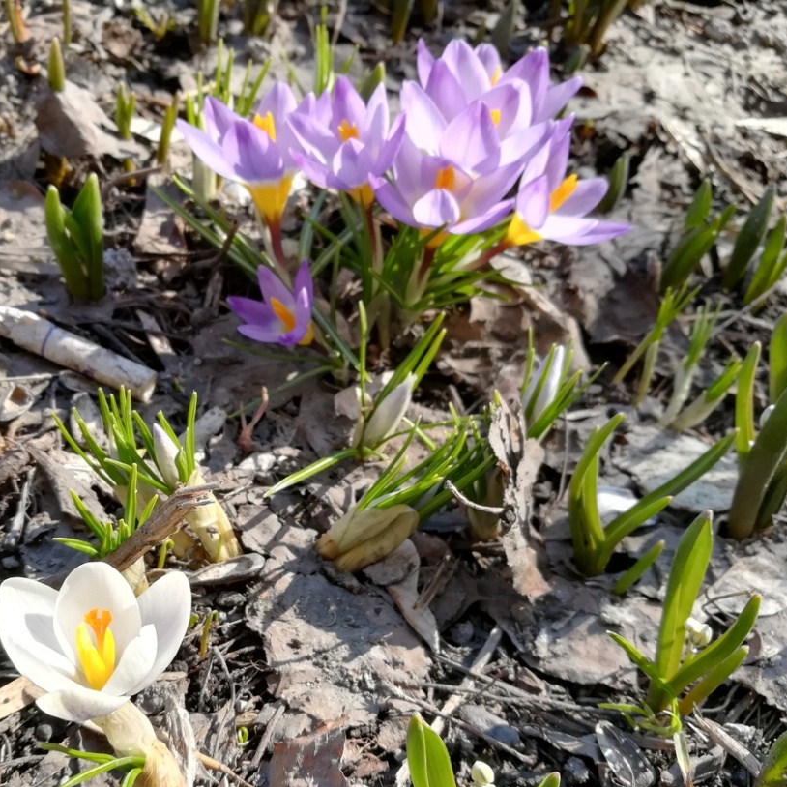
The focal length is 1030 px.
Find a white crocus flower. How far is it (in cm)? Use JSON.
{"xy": [91, 636], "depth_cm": 24.9}
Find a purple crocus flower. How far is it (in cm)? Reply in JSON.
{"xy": [483, 86], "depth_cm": 34.4}
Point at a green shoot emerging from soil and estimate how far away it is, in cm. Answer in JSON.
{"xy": [685, 640], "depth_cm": 29.9}
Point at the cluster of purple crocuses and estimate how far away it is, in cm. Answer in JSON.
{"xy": [408, 164], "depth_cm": 32.1}
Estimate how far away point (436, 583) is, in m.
0.33
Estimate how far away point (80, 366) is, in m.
0.36
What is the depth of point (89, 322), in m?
0.38
